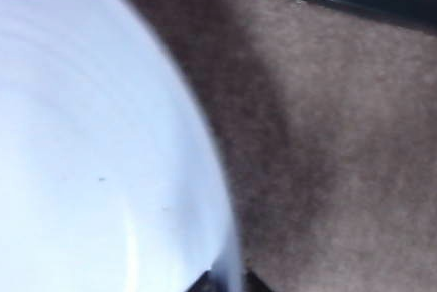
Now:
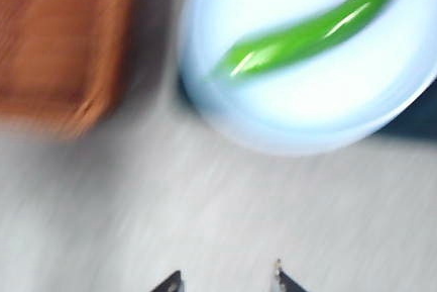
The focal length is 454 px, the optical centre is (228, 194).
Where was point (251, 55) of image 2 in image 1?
out of view
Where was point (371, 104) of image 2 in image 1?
out of view
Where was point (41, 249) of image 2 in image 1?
out of view
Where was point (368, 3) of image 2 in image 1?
out of view
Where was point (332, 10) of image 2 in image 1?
out of view
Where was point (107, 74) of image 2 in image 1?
out of view
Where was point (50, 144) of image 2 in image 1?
out of view
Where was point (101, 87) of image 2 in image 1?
out of view
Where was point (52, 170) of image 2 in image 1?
out of view
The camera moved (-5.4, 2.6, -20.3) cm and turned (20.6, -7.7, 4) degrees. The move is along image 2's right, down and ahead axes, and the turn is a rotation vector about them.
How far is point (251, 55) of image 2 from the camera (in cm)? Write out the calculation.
Match in image 1: out of view, so can't triangulate
Depth by eye ~ 36.8 cm
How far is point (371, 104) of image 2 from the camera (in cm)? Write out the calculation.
Match in image 1: out of view, so can't triangulate
Depth by eye ~ 32.3 cm
